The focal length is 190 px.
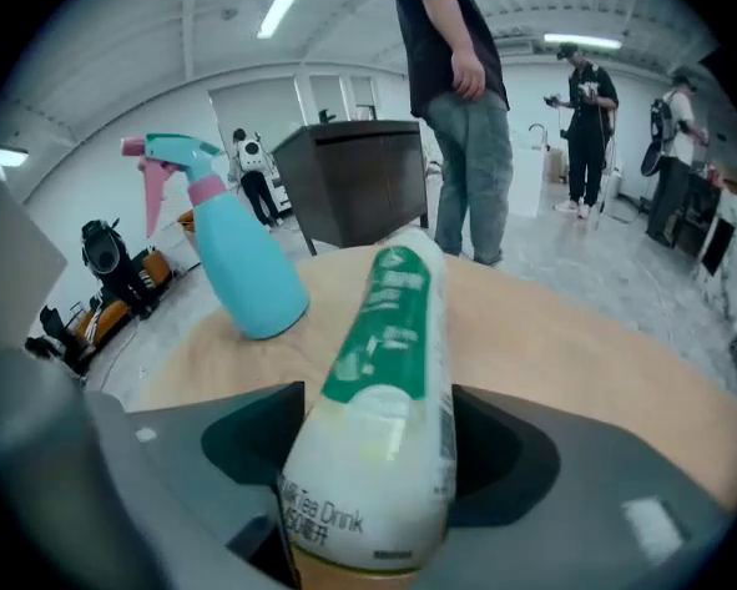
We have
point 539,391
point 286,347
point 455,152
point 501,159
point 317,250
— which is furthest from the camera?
point 317,250

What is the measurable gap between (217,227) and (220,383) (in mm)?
125

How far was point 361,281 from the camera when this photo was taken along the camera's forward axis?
0.670ft

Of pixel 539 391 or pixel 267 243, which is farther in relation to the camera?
pixel 267 243

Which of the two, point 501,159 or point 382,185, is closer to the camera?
point 501,159

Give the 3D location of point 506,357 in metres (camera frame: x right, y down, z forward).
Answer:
(0.088, 0.040, 0.100)

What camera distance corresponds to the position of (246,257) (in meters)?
0.140

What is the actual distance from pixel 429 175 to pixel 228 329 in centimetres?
411.9

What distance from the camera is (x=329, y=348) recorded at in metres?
0.138

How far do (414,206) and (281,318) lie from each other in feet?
3.867

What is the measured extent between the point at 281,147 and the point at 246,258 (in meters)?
0.959

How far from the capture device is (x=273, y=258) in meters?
0.160

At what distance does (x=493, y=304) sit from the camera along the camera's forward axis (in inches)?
5.32

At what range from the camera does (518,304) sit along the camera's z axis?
12.9cm

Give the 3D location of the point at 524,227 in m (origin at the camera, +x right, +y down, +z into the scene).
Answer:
(1.122, -0.490, 1.082)

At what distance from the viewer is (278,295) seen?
16.0 centimetres

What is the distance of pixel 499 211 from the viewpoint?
51.0cm
